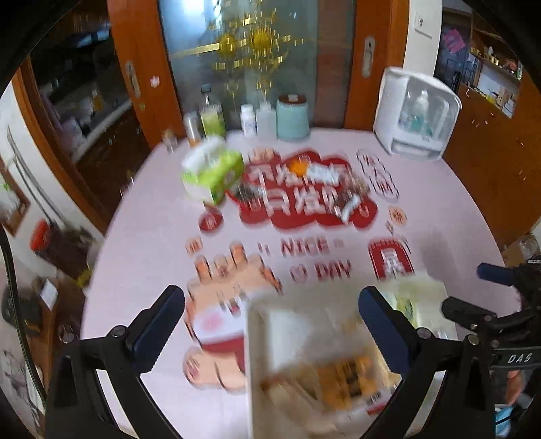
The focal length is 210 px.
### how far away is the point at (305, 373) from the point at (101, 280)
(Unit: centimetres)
Approximately 47.0 centimetres

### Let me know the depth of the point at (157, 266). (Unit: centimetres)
Approximately 38.3 centimetres

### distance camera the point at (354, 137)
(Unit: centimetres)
Approximately 64.5 centimetres

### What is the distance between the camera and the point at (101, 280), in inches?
Approximately 14.2 inches

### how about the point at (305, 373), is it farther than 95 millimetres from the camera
Yes

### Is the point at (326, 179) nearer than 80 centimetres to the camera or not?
Yes

